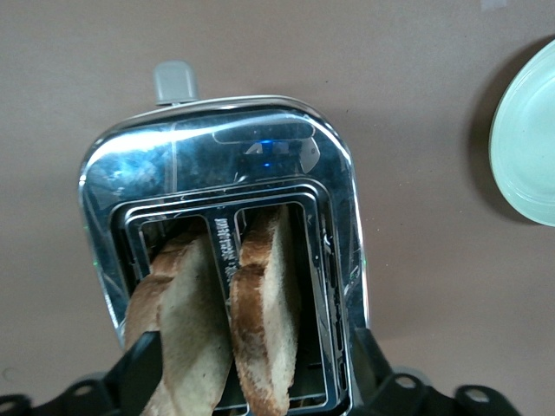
Operator: How far away from the viewer does the toaster sit? [millimetres] Leave out the unit.
Robot: 166
Operator: how far left or right do the fingers have to go to be in line with the toaster
[millimetres] Leave out the unit. Use signs: + is right.
Robot: -22
Operator: Determine, in the wrist camera frame, whether the TCP must shift up or down to point straight at the toaster.
Robot: up
